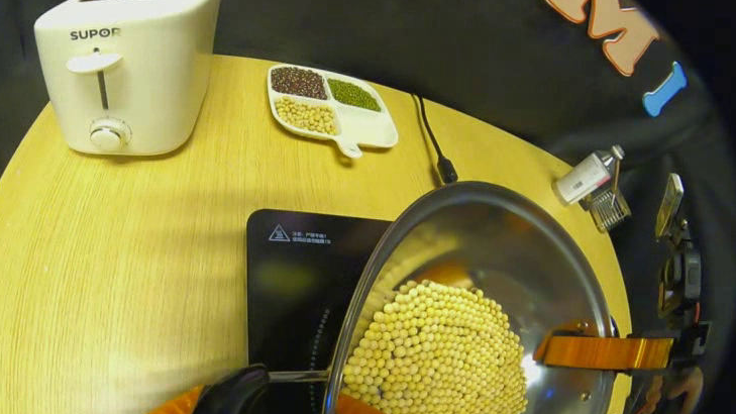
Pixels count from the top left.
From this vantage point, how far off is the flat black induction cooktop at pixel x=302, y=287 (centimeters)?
19.0 centimeters
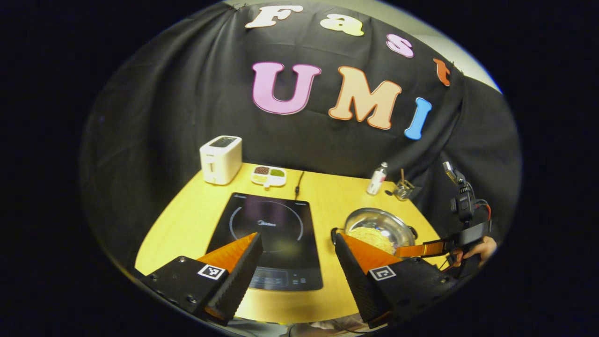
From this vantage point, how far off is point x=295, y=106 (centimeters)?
61.4 centimeters
